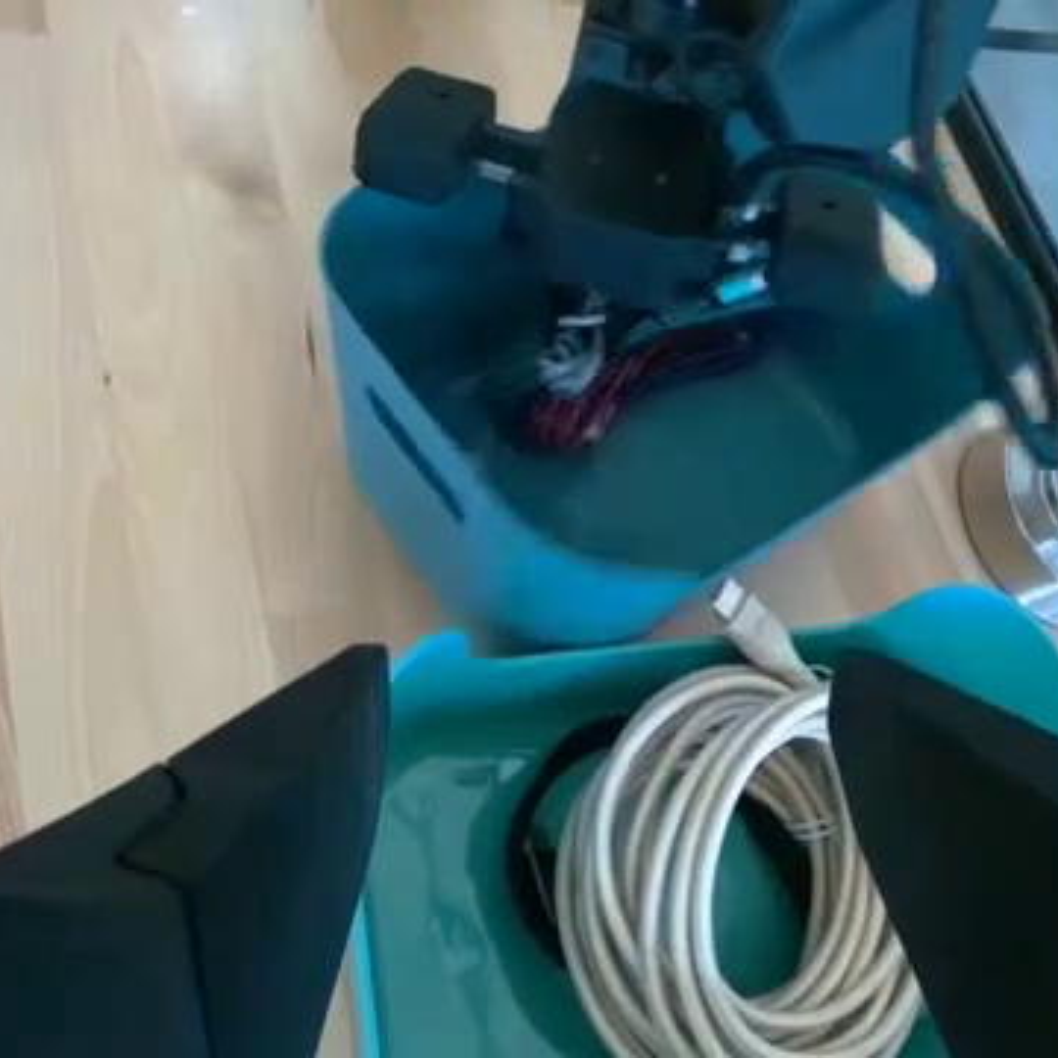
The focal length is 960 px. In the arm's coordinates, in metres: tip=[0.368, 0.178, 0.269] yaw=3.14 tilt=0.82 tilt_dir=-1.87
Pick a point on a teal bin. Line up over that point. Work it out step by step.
Teal bin: at (465, 997)
Where the gripper would land: (335, 862)
Error right in the picture ~ 0.050 m
Error up in the picture ~ -0.045 m
Picture right, in the arm's axes = (cos(yaw), sin(yaw)) = (cos(3.14), sin(3.14)) = (-1.000, 0.002)
Picture up, in the arm's axes = (-sin(yaw), cos(yaw)) = (-0.002, -1.000)
Move = error right * picture right + error up * picture up = 0.050 * (-1.000, 0.002) + (-0.045) * (-0.002, -1.000) = (-0.050, 0.045) m
Target = tip + move = (0.368, 0.178) + (-0.050, 0.045) = (0.318, 0.223) m
Distance to move = sqrt((-0.050)**2 + 0.045**2) = 0.067 m
Lined up already (within 0.02 m)? 0.067 >= 0.02, so no
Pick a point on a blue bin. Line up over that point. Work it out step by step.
Blue bin: at (630, 533)
Where the gripper would land: (335, 862)
Error right in the picture ~ 0.125 m
Error up in the picture ~ 0.149 m
Picture right, in the arm's axes = (cos(yaw), sin(yaw)) = (cos(3.14), sin(3.14)) = (-1.000, 0.002)
Picture up, in the arm's axes = (-sin(yaw), cos(yaw)) = (-0.002, -1.000)
Move = error right * picture right + error up * picture up = 0.125 * (-1.000, 0.002) + 0.149 * (-0.002, -1.000) = (-0.125, -0.149) m
Target = tip + move = (0.368, 0.178) + (-0.125, -0.149) = (0.243, 0.029) m
Distance to move = sqrt((-0.125)**2 + (-0.149)**2) = 0.194 m
Lined up already (within 0.02 m)? 0.194 >= 0.02, so no
